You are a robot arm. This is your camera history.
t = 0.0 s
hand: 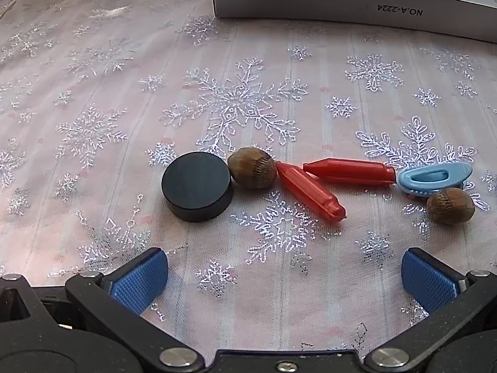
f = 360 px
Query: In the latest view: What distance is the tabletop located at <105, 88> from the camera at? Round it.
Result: 0.22 m
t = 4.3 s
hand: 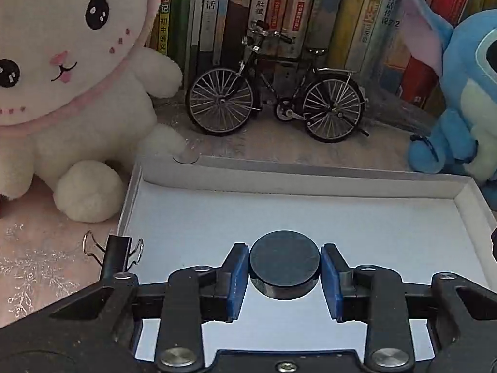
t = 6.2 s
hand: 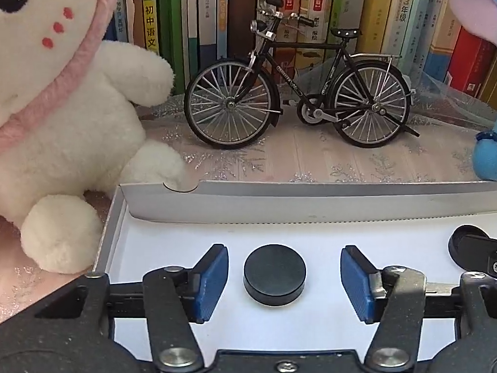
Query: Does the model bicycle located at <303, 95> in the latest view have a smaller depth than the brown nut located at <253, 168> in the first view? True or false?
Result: false
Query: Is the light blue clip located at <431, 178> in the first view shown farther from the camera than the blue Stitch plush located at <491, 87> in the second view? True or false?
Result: false
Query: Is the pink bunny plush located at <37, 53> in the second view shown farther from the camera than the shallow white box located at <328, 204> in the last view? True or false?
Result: false
